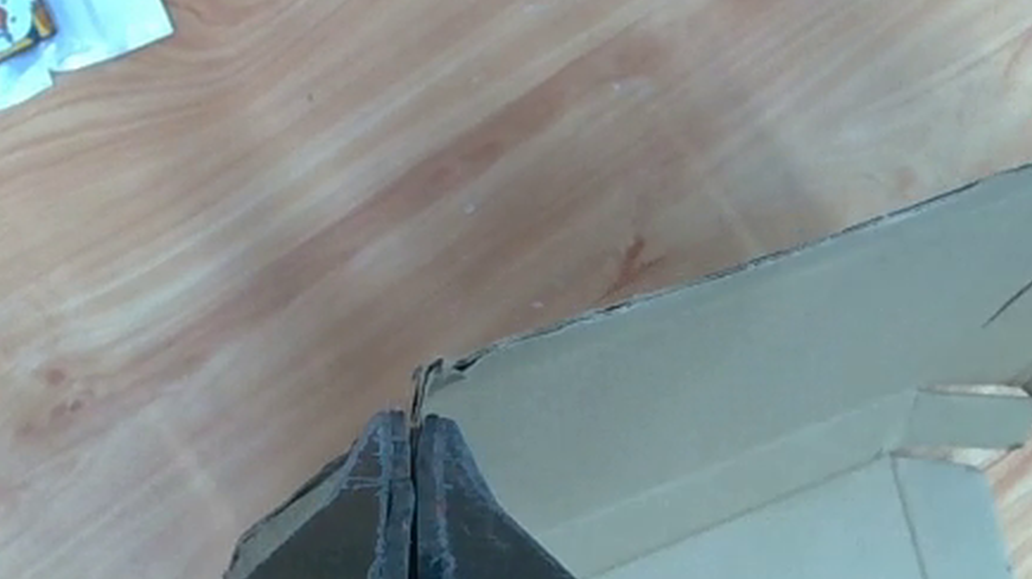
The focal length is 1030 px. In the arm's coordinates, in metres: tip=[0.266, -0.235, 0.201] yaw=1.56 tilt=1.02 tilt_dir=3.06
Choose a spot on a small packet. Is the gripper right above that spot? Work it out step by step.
Small packet: at (53, 1)
Where the gripper would land: (346, 443)
Offset right in the image ≈ -0.098 m
Offset up in the image ≈ 0.140 m
Image right, in the arm's axes = (cos(yaw), sin(yaw)) = (cos(1.56), sin(1.56)) = (0.011, 1.000)
Image up, in the arm's axes = (-sin(yaw), cos(yaw)) = (-1.000, 0.011)
Move = offset right · image right + offset up · image up = -0.098 · (0.011, 1.000) + 0.140 · (-1.000, 0.011) = (-0.141, -0.096) m
Goal = tip + move = (0.266, -0.235) + (-0.141, -0.096) = (0.125, -0.331) m
Length of the move = √((-0.141)² + (-0.096)²) = 0.171 m
Lined up (within 0.02 m)? 0.171 ≥ 0.02, so no
